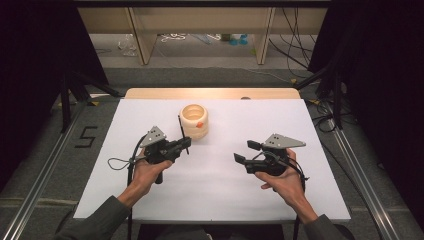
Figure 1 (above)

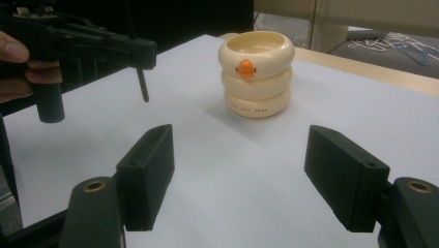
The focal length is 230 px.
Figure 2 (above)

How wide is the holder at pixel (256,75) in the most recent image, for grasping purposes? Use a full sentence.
From the image, the width of the holder at pixel (256,75) in the most recent image is estimated at 94 mm.

